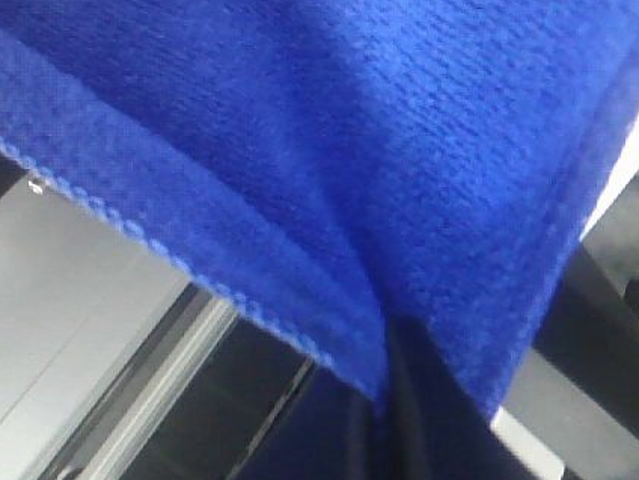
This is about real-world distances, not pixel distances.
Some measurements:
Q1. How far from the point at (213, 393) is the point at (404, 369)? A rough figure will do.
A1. Roughly 24 centimeters.

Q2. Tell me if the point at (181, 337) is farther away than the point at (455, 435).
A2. Yes

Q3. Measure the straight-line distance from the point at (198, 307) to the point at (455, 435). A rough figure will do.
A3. Roughly 33 centimeters in a straight line.

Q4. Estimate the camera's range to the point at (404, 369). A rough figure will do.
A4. 10 centimeters from the camera.

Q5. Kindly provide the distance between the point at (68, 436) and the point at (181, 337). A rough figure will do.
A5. Estimated: 7 centimeters.

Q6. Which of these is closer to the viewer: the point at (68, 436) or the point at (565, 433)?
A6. The point at (565, 433) is the nearer one.

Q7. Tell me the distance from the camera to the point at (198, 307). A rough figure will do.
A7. Estimated at 40 centimeters.

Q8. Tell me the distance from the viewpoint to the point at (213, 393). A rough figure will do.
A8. Estimated at 33 centimeters.

